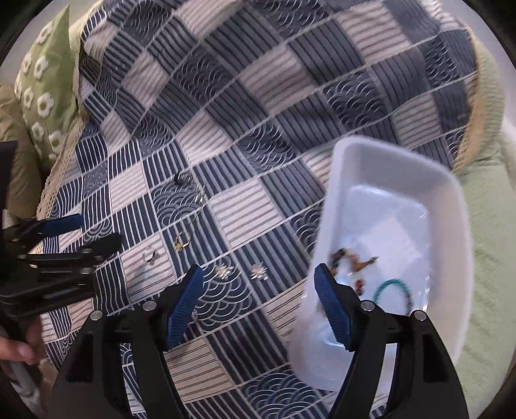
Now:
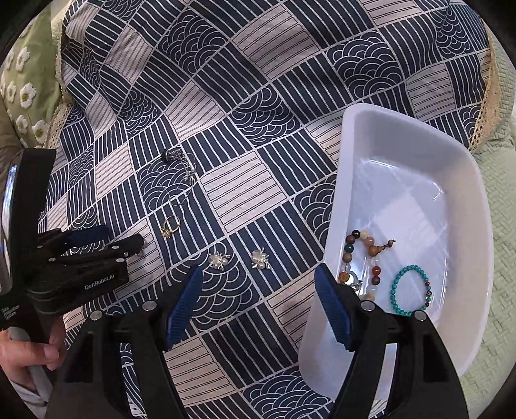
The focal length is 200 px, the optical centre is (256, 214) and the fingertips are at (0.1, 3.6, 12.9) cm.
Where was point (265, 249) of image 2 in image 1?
[264, 263]
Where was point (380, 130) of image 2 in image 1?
[368, 159]
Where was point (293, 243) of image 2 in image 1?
[288, 258]
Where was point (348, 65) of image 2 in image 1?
[341, 100]
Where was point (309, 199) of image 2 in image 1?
[302, 221]
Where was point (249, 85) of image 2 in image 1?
[253, 118]
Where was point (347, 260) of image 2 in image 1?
[334, 273]
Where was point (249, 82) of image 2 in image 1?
[253, 115]
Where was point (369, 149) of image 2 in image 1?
[357, 176]
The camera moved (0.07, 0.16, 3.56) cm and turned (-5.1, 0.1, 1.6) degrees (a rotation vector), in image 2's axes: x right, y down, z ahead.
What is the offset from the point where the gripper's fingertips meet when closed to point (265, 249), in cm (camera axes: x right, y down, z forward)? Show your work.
In image 1: (264, 263)
Lens distortion: small
With the camera's turn undone = (264, 263) rotated by (5.1, -0.1, -1.6) degrees = (265, 244)
Parallax in y = 244 - 249 = -5 px, too small to triangulate
Estimated depth ≈ 19.3 cm
Right of the camera = (x - centre x) · depth / focal length = (265 - 256) · 19.3 / 200 = 0.9 cm
Down from the camera = (y - centre y) · depth / focal length = (249 - 214) · 19.3 / 200 = 3.4 cm
From the fingertips = (right, down, depth) - fingertips = (0.9, 3.4, 19.3) - (0.1, 3.6, 12.9) = (0.8, -0.2, 6.4) cm
Between the fingers? no
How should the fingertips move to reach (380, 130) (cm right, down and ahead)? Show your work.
In image 1: (368, 159)
Lens distortion: too large to triangulate
Estimated depth ≈ 18.8 cm
Right of the camera ≈ 14.7 cm
Down from the camera ≈ -10.0 cm
From the fingertips = (right, down, depth) - fingertips = (14.7, -10.0, 18.8) - (0.1, 3.6, 12.9) = (14.6, -13.6, 5.9) cm
Between the fingers? no
